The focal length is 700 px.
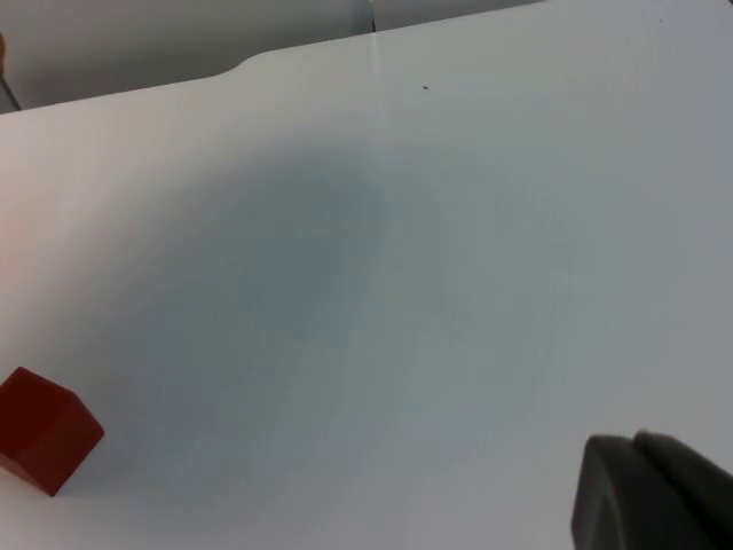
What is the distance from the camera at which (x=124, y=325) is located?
50.6cm

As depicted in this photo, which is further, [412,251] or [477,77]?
[477,77]

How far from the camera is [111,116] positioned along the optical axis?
2.273 feet

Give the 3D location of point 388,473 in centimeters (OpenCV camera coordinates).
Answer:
(1.4, 10.3, 40.3)

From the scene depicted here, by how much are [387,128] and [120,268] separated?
260 mm

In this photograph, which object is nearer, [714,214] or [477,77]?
[714,214]

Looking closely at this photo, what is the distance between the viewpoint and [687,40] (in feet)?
2.188

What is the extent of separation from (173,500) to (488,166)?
0.353 meters

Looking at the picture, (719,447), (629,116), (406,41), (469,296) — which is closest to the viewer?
(719,447)

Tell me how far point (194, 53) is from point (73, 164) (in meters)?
0.205

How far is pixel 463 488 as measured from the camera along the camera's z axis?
392 mm

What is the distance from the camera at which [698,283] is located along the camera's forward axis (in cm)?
47.0

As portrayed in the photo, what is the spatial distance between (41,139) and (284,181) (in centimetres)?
26.2

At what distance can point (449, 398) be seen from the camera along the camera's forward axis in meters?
0.432

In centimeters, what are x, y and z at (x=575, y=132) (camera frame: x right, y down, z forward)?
(17.8, -13.8, 59.4)

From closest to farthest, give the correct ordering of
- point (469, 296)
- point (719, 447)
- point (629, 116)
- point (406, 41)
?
point (719, 447), point (469, 296), point (629, 116), point (406, 41)

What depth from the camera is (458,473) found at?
0.398m

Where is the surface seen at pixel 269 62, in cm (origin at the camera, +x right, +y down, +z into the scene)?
(-9.9, -24.1, 72.8)

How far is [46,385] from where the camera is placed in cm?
41.3

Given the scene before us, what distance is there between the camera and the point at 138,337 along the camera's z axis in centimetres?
49.7

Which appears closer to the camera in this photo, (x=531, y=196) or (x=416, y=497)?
(x=416, y=497)

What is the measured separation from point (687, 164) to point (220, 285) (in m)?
0.374

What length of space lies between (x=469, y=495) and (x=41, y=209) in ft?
1.445
